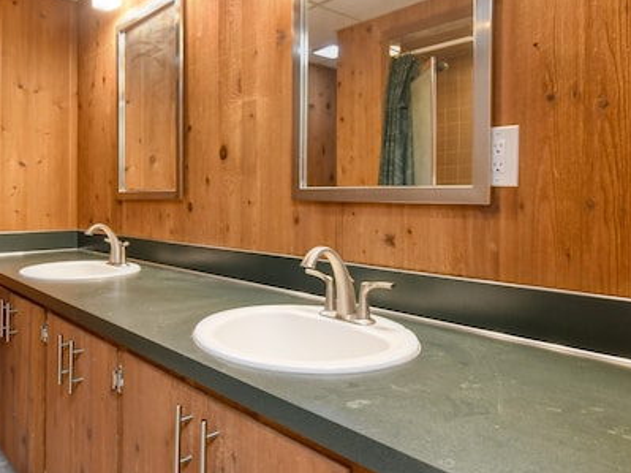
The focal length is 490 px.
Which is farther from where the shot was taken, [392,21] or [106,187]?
[106,187]

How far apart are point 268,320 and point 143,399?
34 centimetres

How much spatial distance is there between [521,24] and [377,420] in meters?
0.83

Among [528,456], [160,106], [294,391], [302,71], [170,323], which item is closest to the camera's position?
[528,456]

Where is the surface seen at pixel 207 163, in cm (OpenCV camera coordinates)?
(-41, -28, 182)

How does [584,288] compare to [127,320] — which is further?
[127,320]

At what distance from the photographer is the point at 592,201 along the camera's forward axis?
934mm

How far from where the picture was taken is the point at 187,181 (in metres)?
1.92

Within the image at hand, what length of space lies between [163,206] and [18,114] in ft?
3.85

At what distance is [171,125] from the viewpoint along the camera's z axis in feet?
6.55

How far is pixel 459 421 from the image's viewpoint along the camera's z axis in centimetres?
66

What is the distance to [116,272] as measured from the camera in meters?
1.86

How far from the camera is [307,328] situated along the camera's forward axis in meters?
1.21

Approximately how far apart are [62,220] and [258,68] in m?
1.73

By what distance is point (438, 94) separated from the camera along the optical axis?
1159mm

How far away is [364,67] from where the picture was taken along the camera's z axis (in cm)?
134

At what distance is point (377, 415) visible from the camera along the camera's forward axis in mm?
667

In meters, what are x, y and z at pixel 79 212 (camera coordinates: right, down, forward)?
(-1.35, -0.14, 2.73)

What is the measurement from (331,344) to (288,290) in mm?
376

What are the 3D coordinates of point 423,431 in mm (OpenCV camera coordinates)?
(129, 235, 625)

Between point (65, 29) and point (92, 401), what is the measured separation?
2288 millimetres

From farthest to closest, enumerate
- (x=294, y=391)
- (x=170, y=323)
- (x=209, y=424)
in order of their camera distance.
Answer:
(x=170, y=323) → (x=209, y=424) → (x=294, y=391)

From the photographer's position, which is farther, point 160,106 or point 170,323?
point 160,106
